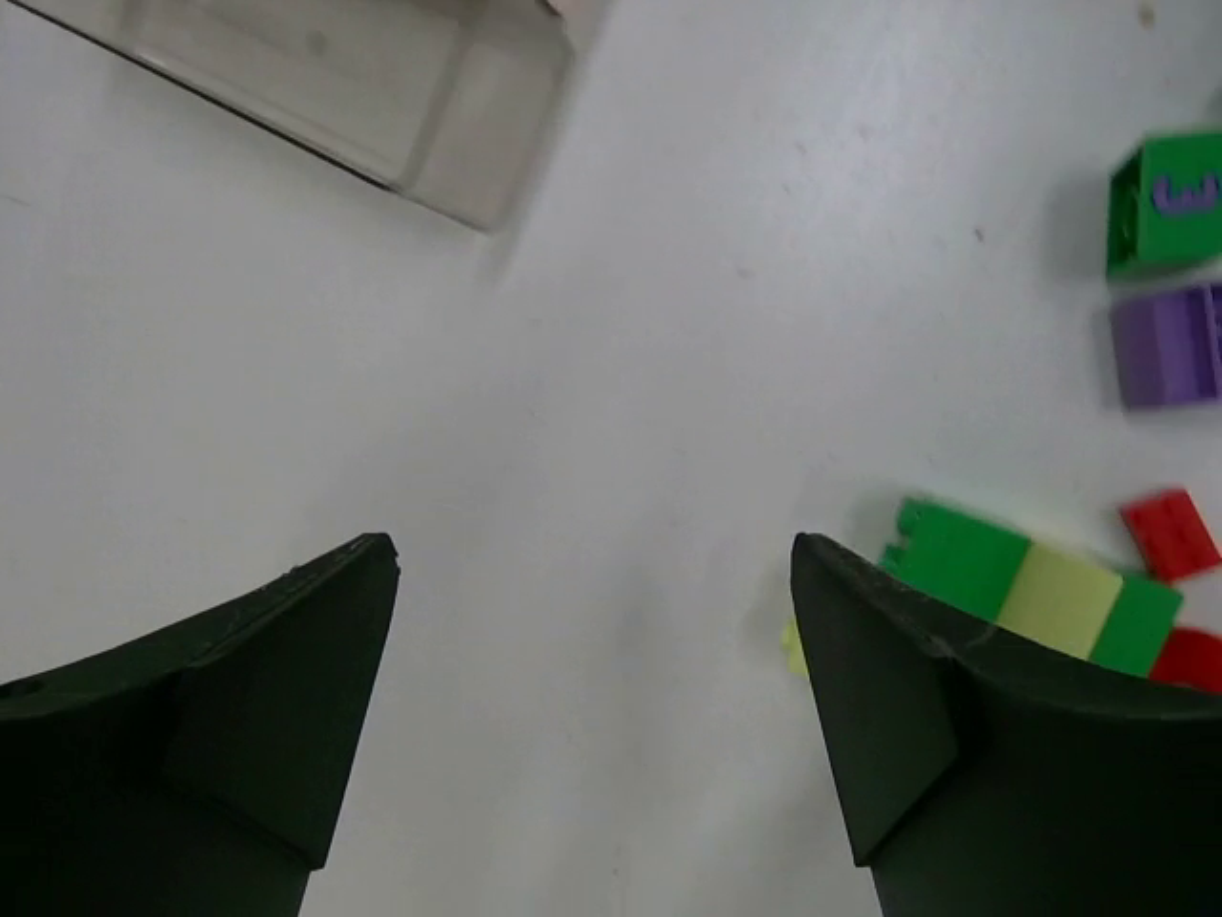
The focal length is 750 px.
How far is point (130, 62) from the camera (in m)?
0.348
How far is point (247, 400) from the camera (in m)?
0.335
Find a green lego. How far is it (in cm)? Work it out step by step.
Pixel: (1165, 220)
Opposite edges: (1164, 136), (1164, 268)
Size in the image = 268 - 136 = 132 px
Real size: about 3.3 cm
Depth = focal length * real size / size in the image = 750 * 3.3 / 132 = 18.8 cm
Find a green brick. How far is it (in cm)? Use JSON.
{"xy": [951, 554], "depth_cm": 21.6}
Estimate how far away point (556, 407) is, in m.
0.282
